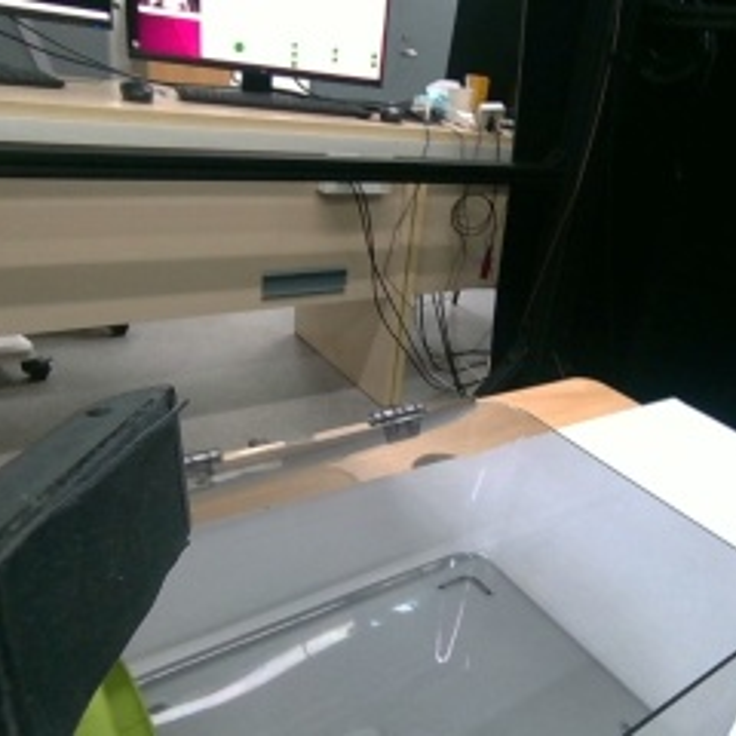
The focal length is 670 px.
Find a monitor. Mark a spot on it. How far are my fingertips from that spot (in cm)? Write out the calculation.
Where the fingertips would meet: at (492, 405), depth ≈ 11.2 cm
Monitor: at (302, 38), depth ≈ 159.2 cm
Forward = object depth - fingertip depth = 159.2 - 11.2 = 148.0 cm
Right of the fingertips ≈ -31.6 cm
Down from the fingertips ≈ -79.7 cm
Distance = sqrt(forward^2 + right^2 + down^2) = sqrt(148.0^2 + (-31.6)^2 + (-79.7)^2) = 171.0 cm
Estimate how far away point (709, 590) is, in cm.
26.1
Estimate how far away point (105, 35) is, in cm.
153.8
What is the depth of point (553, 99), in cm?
132.5
